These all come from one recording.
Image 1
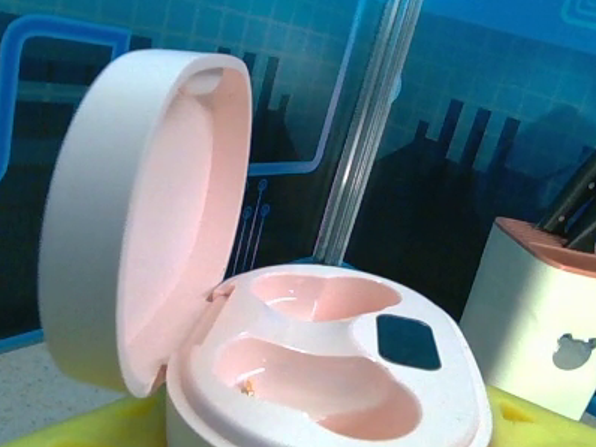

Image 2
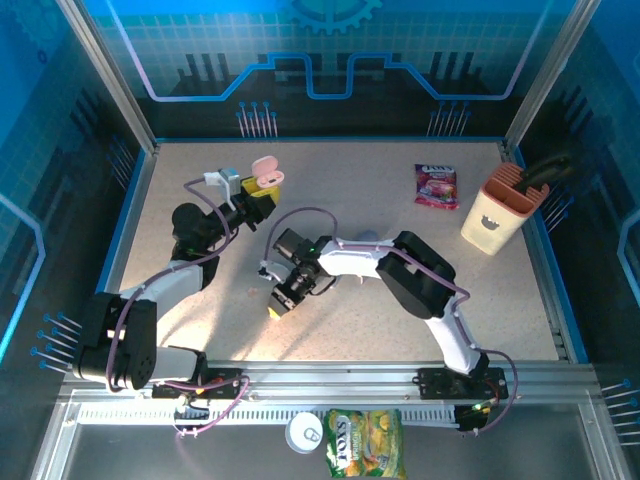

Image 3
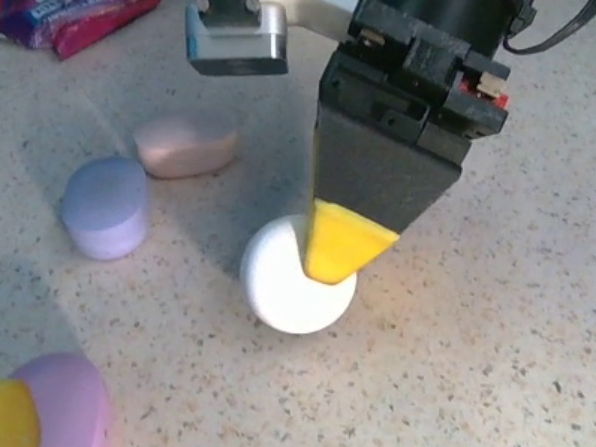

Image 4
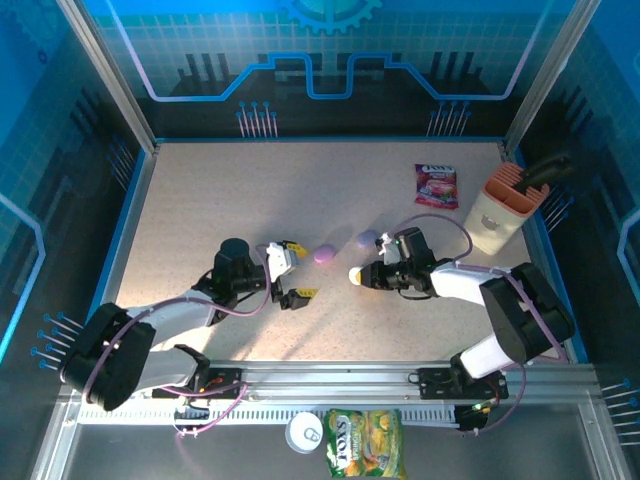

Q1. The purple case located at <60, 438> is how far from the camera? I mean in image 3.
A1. 20.3 cm

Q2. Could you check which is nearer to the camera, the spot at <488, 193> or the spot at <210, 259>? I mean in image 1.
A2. the spot at <210, 259>

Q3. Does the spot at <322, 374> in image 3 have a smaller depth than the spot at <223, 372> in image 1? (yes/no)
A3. no

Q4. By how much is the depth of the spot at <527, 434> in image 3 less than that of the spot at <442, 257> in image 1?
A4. 64.5 cm

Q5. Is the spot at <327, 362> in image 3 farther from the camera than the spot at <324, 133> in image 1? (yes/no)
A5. no

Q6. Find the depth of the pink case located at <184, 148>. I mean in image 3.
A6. 32.5 cm

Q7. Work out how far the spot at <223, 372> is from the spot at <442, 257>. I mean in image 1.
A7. 82.9 cm

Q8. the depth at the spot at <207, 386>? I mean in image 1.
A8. 6.4 cm

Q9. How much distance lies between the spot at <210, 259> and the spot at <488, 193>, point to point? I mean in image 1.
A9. 76.9 cm

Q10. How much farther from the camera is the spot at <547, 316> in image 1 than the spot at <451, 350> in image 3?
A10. 28.8 cm

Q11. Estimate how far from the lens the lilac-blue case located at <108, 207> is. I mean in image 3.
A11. 28.8 cm

